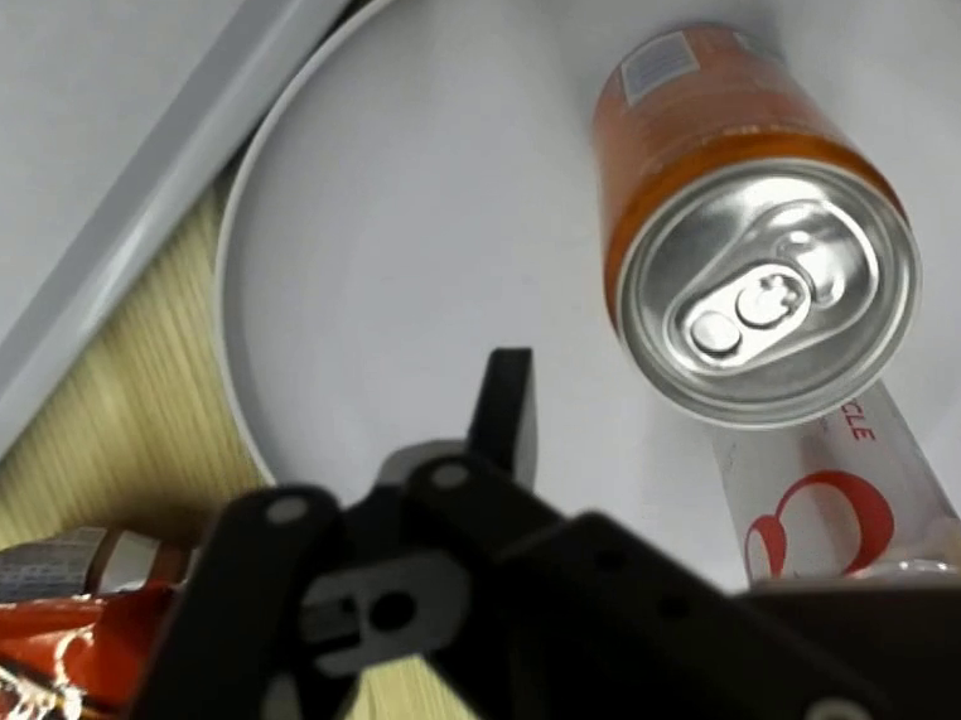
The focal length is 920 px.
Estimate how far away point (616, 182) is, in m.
0.18
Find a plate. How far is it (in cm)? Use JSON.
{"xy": [400, 249], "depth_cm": 26.9}
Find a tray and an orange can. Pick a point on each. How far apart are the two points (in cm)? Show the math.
Tray: at (22, 109), depth ≈ 24.5 cm
Orange can: at (740, 206), depth ≈ 15.5 cm
Offset in the image plane ≈ 18.1 cm
Depth offset = 24.5 − 15.5 = 9.0 cm
Straight-line distance = √(offset in the image plane² + depth offset²) = √(18.1² + 9.0²) = 20.2 cm
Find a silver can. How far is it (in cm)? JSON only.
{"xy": [827, 493], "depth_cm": 22.7}
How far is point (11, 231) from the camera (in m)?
0.26
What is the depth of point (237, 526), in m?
0.10
